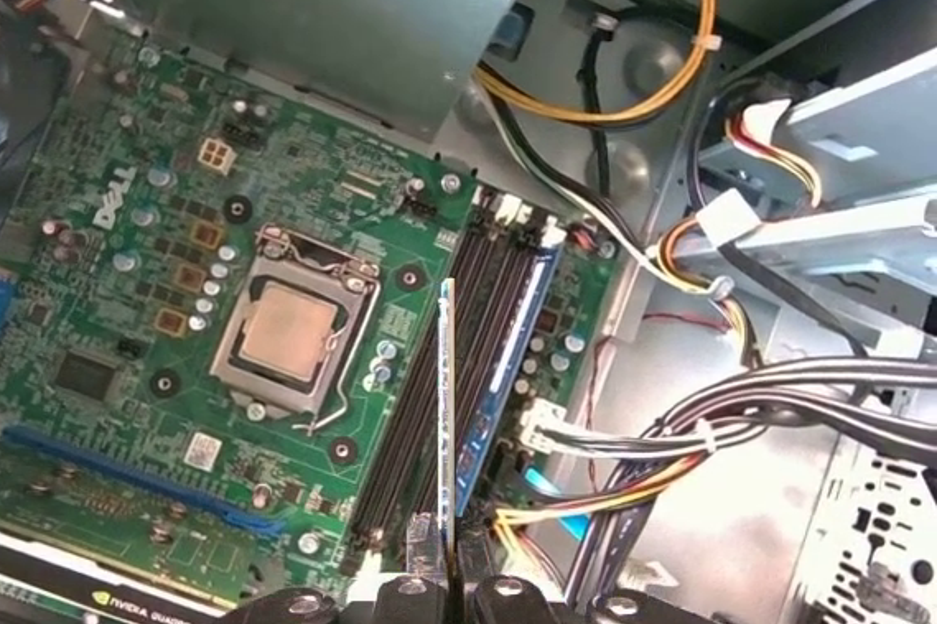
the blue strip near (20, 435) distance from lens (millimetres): 241
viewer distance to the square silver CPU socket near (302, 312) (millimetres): 260
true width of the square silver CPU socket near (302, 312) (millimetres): 51
